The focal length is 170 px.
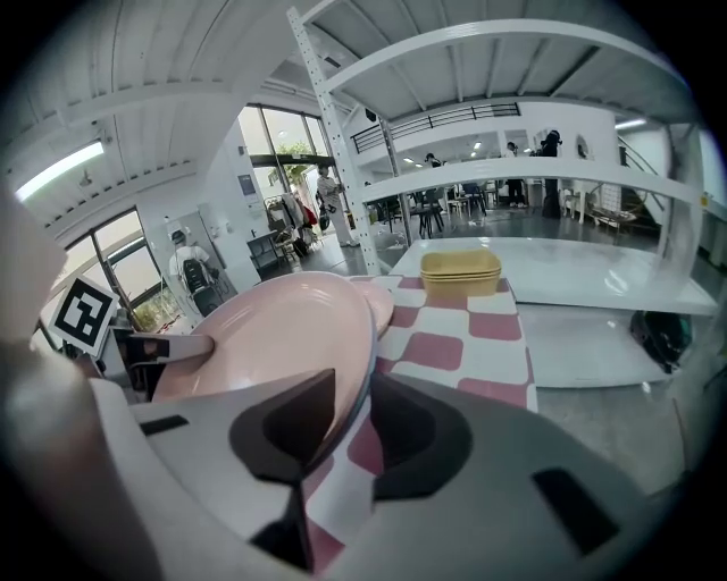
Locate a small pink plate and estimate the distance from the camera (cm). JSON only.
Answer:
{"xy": [378, 301], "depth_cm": 34.6}

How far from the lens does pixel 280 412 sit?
59 mm

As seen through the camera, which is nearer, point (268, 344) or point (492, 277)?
point (268, 344)

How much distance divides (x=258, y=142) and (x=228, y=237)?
2778 mm

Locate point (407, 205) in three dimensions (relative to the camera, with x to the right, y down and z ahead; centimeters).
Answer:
(34.1, -53.9, 100.7)

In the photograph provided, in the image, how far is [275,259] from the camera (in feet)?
11.533

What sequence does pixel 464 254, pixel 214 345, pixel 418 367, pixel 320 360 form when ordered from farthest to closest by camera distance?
pixel 464 254
pixel 418 367
pixel 214 345
pixel 320 360

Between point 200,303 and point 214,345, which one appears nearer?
point 214,345

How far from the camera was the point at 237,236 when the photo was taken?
8.493 ft

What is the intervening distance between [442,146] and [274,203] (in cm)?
496.9

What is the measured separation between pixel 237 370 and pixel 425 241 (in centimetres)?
113.4

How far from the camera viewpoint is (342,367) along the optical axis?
13.1cm

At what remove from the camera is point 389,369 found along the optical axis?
228mm

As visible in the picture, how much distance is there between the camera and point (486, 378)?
165 mm

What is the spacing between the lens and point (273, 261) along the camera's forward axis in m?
3.434

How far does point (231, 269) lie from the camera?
8.220ft

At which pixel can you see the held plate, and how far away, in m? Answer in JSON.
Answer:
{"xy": [273, 334], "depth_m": 0.182}

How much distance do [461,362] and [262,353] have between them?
24.7 centimetres

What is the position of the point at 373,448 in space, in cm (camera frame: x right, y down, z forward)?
(1.7, 14.4, 12.2)
